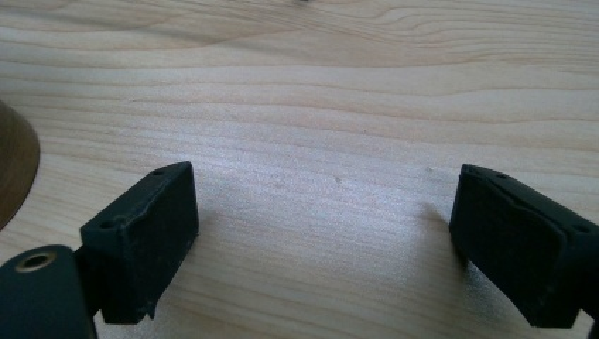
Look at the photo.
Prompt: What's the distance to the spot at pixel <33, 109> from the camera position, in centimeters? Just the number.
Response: 12

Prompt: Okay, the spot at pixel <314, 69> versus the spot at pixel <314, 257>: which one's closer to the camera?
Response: spot at pixel <314, 257>

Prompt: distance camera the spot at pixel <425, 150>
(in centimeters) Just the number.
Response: 11

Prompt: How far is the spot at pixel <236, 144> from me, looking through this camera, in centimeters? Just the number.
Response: 11

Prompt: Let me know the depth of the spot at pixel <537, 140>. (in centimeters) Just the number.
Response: 12

